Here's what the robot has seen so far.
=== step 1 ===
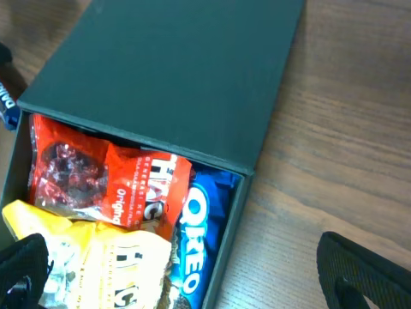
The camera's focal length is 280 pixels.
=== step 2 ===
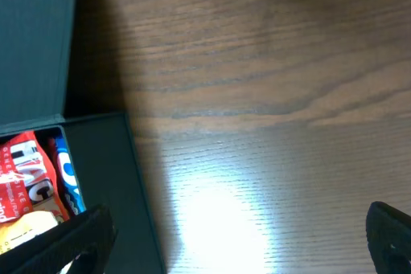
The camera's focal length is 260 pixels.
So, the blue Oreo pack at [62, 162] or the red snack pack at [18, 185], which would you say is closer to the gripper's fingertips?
The blue Oreo pack

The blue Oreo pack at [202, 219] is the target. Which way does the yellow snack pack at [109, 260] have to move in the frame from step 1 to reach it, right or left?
Right

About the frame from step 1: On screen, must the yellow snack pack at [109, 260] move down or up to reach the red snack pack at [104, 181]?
Up

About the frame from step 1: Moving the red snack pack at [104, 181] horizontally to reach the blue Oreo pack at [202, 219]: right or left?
Right

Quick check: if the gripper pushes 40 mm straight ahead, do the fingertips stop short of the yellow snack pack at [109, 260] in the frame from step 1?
Yes

